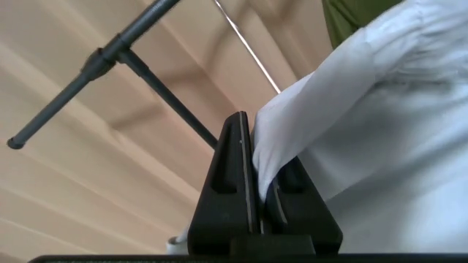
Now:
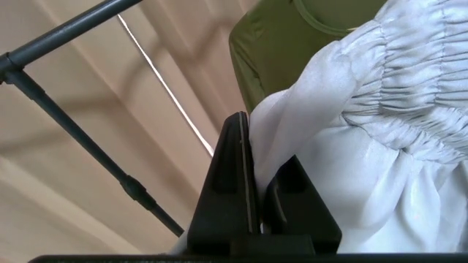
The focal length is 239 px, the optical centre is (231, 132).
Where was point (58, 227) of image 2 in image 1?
[162, 191]
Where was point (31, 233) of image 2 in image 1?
[142, 194]
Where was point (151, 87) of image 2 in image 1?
[235, 55]
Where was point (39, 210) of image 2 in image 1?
[147, 175]
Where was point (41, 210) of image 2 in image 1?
[148, 175]
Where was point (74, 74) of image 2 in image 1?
[166, 51]
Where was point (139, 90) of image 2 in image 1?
[224, 60]
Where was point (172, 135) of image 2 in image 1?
[258, 104]
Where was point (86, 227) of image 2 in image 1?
[183, 192]
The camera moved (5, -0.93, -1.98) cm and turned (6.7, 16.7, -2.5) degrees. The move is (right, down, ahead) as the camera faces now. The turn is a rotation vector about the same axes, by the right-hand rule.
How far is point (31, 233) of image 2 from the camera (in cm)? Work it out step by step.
In image 1: (142, 194)
Lens distortion: small
With the camera's turn undone = (142, 194) rotated by (-6.7, -16.7, 2.5) degrees = (39, 233)
Parallax in x = 39 − 31 = 8 px, too small to triangulate
Estimated depth ≈ 75.0 cm
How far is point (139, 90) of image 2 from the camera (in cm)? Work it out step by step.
In image 1: (224, 60)
Lens distortion: small
With the camera's turn undone = (224, 60) rotated by (-6.7, -16.7, 2.5) degrees = (156, 85)
Parallax in x = 156 − 139 = 17 px
Pixels from centre = 156 − 231 = -75 px
Depth = (focal length × move right − pixels from centre × move ahead) / parallax = (239 × 5 − (-75) × (-1.98)) / 17 = (1195 − 148.5) / 17 = 1046.5 / 17 = 61.6 cm
